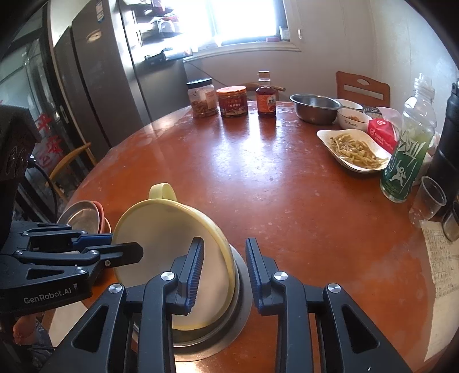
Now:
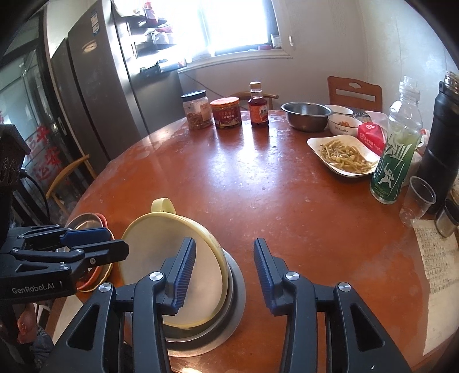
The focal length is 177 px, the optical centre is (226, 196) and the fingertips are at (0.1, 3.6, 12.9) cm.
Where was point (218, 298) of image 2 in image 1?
[224, 297]
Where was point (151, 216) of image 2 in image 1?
[150, 202]
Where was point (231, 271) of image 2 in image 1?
[237, 268]
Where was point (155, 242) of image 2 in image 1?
[153, 234]
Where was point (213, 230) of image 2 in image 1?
[218, 222]
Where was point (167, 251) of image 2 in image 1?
[168, 242]
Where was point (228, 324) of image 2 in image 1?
[233, 325]
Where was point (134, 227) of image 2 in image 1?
[131, 214]
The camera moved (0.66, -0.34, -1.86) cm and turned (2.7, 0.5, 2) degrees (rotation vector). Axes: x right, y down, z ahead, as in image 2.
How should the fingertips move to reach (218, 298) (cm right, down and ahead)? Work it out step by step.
Match in image 1: (224, 297)
Lens distortion: too large to triangulate
Depth by eye ≈ 13.1 cm
Right of the camera ≈ -0.7 cm
Down from the camera ≈ 8.5 cm
From the fingertips = (right, down, depth) - fingertips = (-0.7, 8.5, 13.1) - (0.1, 3.6, 12.9) = (-0.8, 4.9, 0.2) cm
Between the fingers? no
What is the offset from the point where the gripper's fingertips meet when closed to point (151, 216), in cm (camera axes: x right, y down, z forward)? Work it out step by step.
Match in image 1: (150, 202)
Lens distortion: small
Without the rotation = (150, 202) rotated by (-2.7, -0.5, -2) degrees = (148, 213)
Parallax in x = 148 - 151 = -3 px, too small to triangulate
Depth by eye ≈ 14.5 cm
Right of the camera ≈ -6.6 cm
Down from the camera ≈ 1.7 cm
From the fingertips = (right, down, depth) - fingertips = (-6.6, 1.7, 14.5) - (0.1, 3.6, 12.9) = (-6.7, -1.9, 1.6) cm
Between the fingers? no
